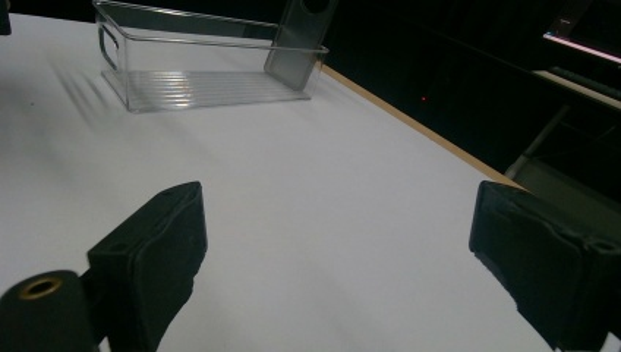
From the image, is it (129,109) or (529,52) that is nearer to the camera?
(129,109)

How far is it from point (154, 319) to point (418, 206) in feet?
0.978

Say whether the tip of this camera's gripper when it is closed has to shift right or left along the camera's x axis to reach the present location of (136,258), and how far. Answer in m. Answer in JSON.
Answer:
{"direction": "left", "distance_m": 0.040}

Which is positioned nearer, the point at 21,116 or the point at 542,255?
the point at 542,255

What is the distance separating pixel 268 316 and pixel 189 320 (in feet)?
0.142

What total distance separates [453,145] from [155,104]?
0.460 meters

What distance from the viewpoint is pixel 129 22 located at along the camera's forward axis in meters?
0.338

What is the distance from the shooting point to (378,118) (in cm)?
49.2

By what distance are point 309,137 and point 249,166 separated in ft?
0.343

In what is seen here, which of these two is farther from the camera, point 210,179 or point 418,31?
point 418,31

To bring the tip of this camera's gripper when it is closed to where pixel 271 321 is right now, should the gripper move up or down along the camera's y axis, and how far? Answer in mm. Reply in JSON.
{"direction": "down", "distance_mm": 75}

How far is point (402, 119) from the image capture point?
571 mm

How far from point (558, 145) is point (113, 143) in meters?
1.789

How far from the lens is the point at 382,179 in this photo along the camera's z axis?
0.347m

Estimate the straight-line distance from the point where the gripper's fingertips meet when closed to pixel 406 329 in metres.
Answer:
0.139

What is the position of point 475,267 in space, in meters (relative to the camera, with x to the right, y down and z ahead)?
(0.144, 0.078, 0.274)

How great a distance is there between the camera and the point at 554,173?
4.743ft

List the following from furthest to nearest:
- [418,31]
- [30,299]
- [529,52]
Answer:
[529,52] > [418,31] > [30,299]

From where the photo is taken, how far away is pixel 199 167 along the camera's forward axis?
0.272 meters

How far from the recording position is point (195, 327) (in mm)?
166

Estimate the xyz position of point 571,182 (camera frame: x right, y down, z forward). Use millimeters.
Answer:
(1185, 25, 1420)

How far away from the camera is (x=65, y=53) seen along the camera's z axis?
36.3cm

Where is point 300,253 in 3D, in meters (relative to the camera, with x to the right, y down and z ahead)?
(-0.006, 0.055, 0.229)

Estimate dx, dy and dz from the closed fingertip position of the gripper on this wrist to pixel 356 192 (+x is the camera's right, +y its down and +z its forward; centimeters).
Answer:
(3.7, 0.7, 19.8)

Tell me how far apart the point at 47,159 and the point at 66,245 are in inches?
3.44

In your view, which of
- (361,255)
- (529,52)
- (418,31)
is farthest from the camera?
(529,52)

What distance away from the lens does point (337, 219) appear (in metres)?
0.271
